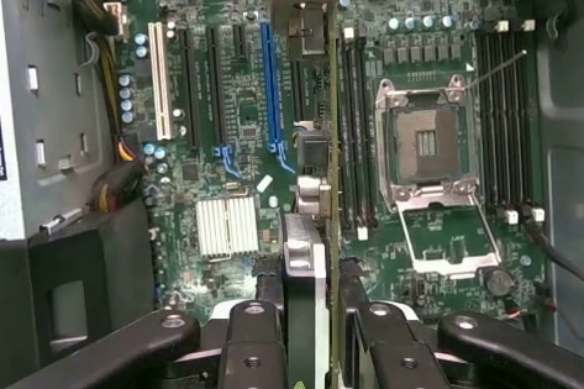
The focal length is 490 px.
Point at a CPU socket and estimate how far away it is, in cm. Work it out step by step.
Position in the image: (426, 161)
Edge pixels: (422, 89), (429, 205)
Span in the image = √((429 − 422)² + (205 − 89)²) = 116 px
True span ≈ 8.8 cm
Distance from the camera = focal length × true span / span in the image = 490 × 8.8 / 116 = 37.2 cm
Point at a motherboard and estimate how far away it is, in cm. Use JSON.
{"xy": [224, 114], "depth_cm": 36.7}
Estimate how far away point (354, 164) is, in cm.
37.1
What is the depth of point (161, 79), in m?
0.355
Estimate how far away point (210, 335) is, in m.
0.104
